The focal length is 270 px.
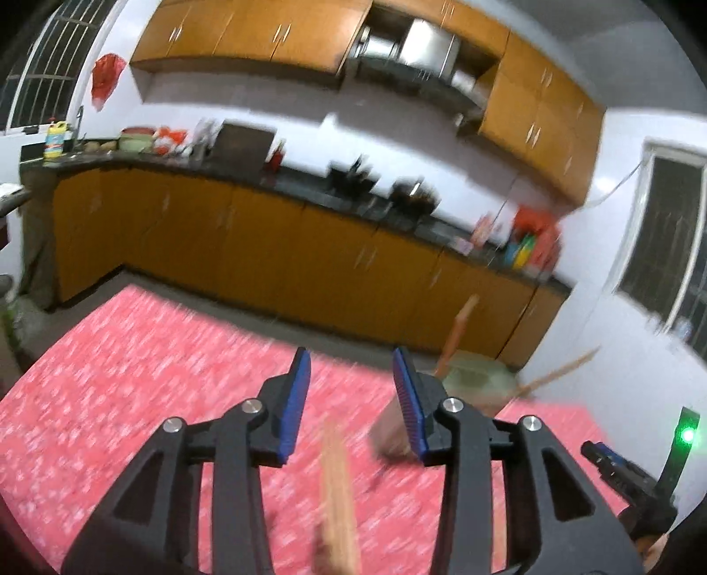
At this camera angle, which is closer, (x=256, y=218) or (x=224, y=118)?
(x=256, y=218)

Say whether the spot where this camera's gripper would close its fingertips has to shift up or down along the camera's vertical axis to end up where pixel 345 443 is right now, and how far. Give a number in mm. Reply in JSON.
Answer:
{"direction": "down", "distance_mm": 163}

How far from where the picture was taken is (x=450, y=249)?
1397mm

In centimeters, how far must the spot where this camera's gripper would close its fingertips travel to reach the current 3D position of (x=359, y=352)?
148.2

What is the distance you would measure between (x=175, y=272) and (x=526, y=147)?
235.8 centimetres

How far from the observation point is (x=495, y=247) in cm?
193.9

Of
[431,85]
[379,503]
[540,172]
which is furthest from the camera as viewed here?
[540,172]

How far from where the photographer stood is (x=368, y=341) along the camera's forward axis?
64.24 inches

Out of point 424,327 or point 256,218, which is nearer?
point 256,218

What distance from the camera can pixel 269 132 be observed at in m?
1.555

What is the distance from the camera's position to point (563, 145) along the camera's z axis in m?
1.305

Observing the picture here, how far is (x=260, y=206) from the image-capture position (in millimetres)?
1259

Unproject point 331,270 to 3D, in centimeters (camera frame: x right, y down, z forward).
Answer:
(-11.0, -9.6, 142.2)

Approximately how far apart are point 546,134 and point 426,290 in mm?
1429

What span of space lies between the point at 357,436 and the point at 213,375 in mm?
213

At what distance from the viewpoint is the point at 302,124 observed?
5.178 feet

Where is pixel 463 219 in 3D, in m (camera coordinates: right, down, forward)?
(0.836, -0.526, 1.891)

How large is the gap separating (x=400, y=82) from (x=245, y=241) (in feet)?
4.311

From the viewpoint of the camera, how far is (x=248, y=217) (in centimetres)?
127.7

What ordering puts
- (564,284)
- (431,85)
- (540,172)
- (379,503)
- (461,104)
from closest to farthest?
1. (379,503)
2. (431,85)
3. (461,104)
4. (540,172)
5. (564,284)

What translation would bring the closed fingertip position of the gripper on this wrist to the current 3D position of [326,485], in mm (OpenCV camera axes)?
(-29, 184, 113)

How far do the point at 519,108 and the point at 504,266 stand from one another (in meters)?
1.073

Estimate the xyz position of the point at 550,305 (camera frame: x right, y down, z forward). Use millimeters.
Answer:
(1439, 121, 1591)

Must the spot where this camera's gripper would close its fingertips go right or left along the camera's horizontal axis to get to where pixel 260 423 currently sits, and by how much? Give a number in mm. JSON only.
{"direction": "left", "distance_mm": 27}

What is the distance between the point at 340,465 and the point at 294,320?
4.310 ft

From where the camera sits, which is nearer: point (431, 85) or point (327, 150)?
point (431, 85)

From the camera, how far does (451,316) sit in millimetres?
1579
